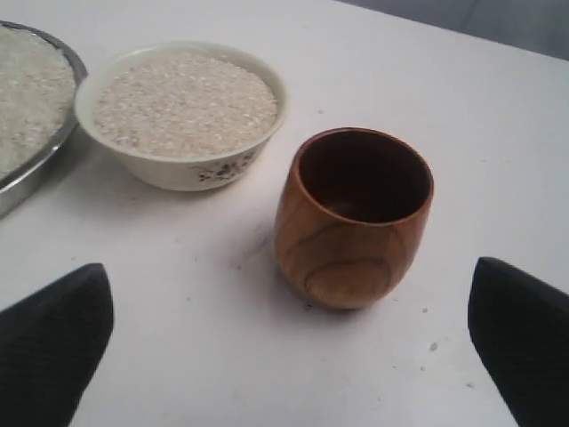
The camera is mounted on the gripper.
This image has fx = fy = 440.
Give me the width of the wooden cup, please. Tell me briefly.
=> Approximately 2.6in.
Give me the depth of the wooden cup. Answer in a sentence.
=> It's roughly 10.0in from the lens.
